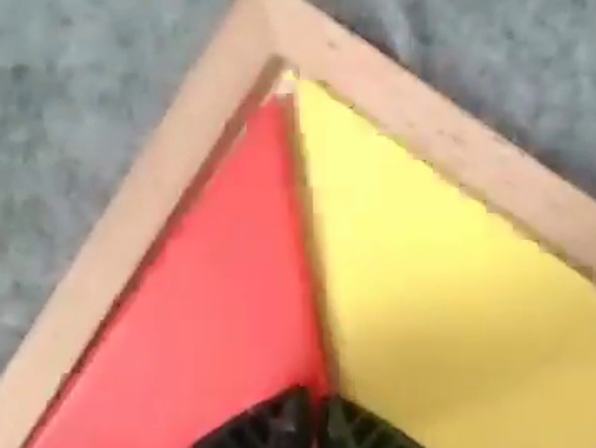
Question: How far is the spot at pixel (393, 345) to the red triangle at (178, 345)? A rough figure will do.
Answer: 4 cm

Question: Find the depth of the spot at pixel (267, 127). A rough figure will do.
Answer: 13 cm

Question: What depth does the camera see the yellow triangle at (470, 327) at? A rough figure will do.
Answer: 12 cm

Question: Could you estimate how far the tray at (553, 219) is from the camera? A rough figure will do.
Answer: 12 cm

Question: Depth of the spot at pixel (393, 345) from the viewer? A rough figure will do.
Answer: 12 cm

Question: What's the distance from my viewpoint to the red triangle at (178, 345)? A rough figure will do.
Answer: 13 cm

Question: From where this photo was taken, how far away is the spot at pixel (583, 160)? A rough figure will do.
Answer: 13 cm

Question: does the spot at pixel (551, 445) sit further than 26 cm away from the lens
(yes/no)
Answer: No

